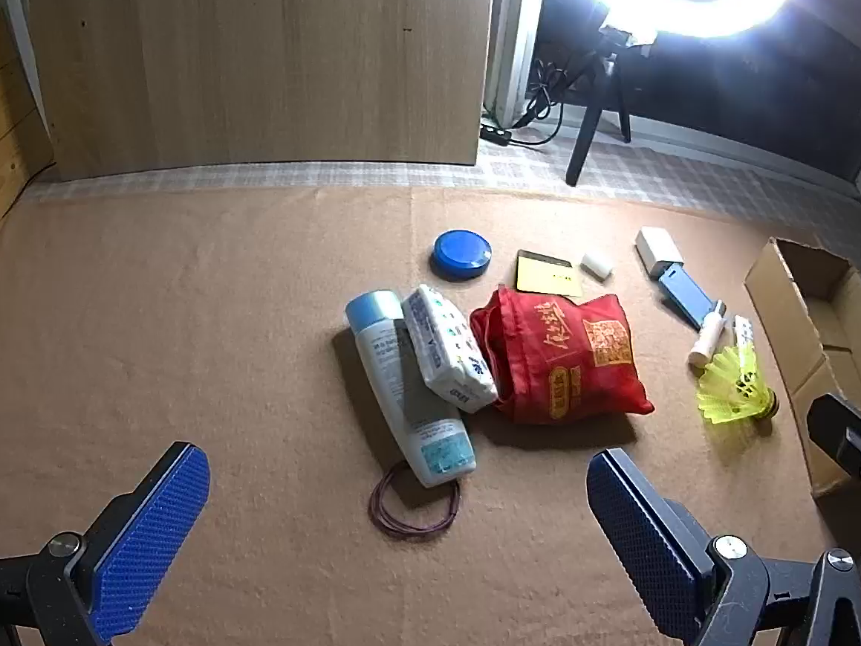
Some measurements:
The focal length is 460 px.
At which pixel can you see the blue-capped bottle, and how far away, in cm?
(x=408, y=393), 30.0cm
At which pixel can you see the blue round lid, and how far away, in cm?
(x=460, y=253), 41.1cm
